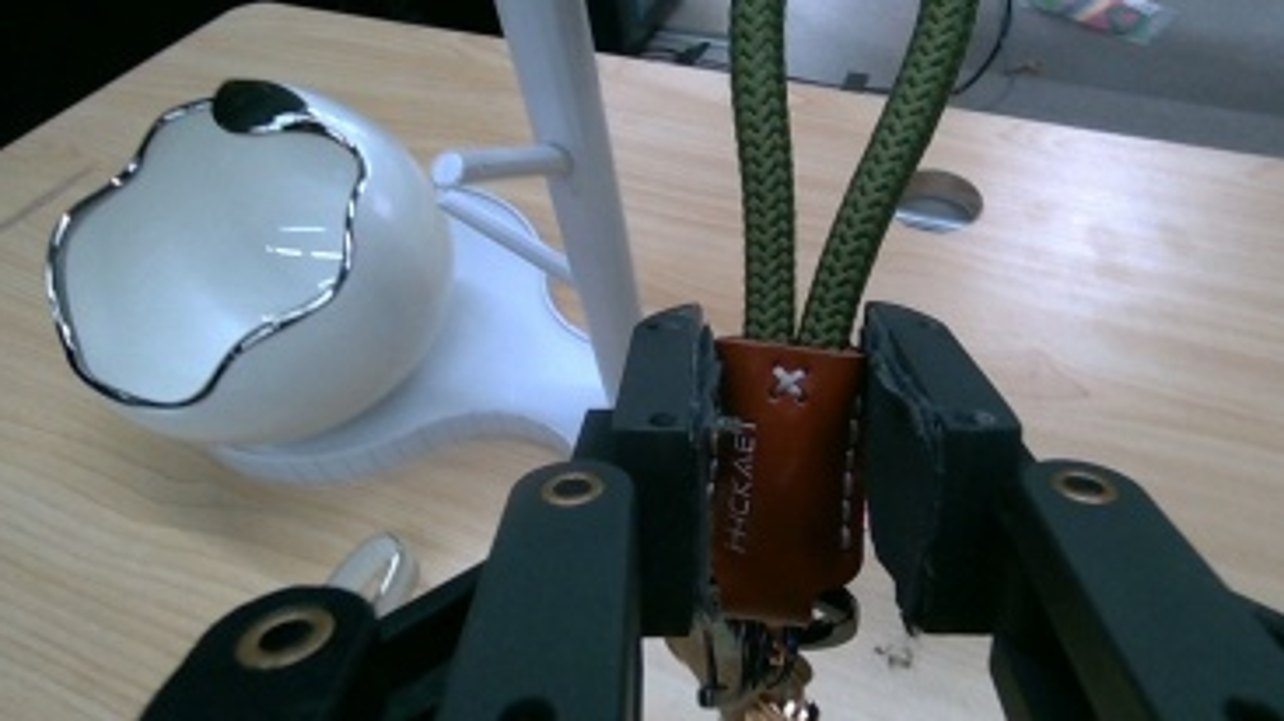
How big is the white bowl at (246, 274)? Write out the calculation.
Actual span ≈ 12.4 cm
Edges: (124, 412), (391, 135)
Span in the image = √((391 - 124)² + (412 - 135)²) = 385 px
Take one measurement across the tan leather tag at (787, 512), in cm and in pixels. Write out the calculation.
Actual span ≈ 3.8 cm
Edges: (787, 348), (787, 624)
Span in the image = 624 - 348 = 276 px
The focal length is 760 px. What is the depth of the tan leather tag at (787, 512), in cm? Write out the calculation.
Depth = focal length · actual span / span in the image = 760 · 3.8 / 276 = 10.5 cm
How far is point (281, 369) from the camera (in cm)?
23.7
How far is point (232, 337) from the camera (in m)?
0.316
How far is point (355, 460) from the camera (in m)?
0.291
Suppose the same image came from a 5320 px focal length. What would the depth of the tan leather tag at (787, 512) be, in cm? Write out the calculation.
Depth = focal length · actual span / span in the image = 5320 · 3.8 / 276 = 73.2 cm
